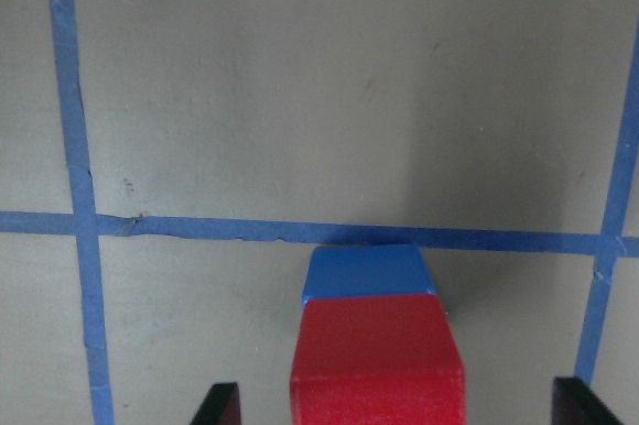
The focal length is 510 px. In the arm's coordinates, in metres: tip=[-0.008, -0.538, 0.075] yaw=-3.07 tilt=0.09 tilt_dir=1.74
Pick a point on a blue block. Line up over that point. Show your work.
Blue block: at (366, 271)
Where the gripper would land: (392, 391)
Gap right in the picture ≈ -0.006 m
Gap up in the picture ≈ 0.023 m
Picture right, in the arm's axes = (cos(yaw), sin(yaw)) = (cos(-3.07), sin(-3.07)) = (-0.997, -0.072)
Picture up, in the arm's axes = (-sin(yaw), cos(yaw)) = (0.072, -0.997)
Move = gap right × picture right + gap up × picture up = -0.006 × (-0.997, -0.072) + 0.023 × (0.072, -0.997) = (0.008, -0.022) m
Target = tip + move = (-0.008, -0.538) + (0.008, -0.022) = (0.000, -0.560) m
Length of the move = √(0.008² + (-0.022)²) = 0.023 m
Already lined up (within 0.02 m)? 0.023 ≥ 0.02, so no
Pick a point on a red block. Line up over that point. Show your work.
Red block: at (377, 384)
Where the gripper would land: (392, 391)
Gap right in the picture ≈ -0.005 m
Gap up in the picture ≈ 0.011 m
Picture right, in the arm's axes = (cos(yaw), sin(yaw)) = (cos(-3.07), sin(-3.07)) = (-0.997, -0.072)
Picture up, in the arm's axes = (-sin(yaw), cos(yaw)) = (0.072, -0.997)
Move = gap right × picture right + gap up × picture up = -0.005 × (-0.997, -0.072) + 0.011 × (0.072, -0.997) = (0.006, -0.011) m
Target = tip + move = (-0.008, -0.538) + (0.006, -0.011) = (-0.002, -0.549) m
Length of the move = √(0.006² + (-0.011)²) = 0.013 m
Already lined up (within 0.02 m)? 0.013 < 0.02, so yes
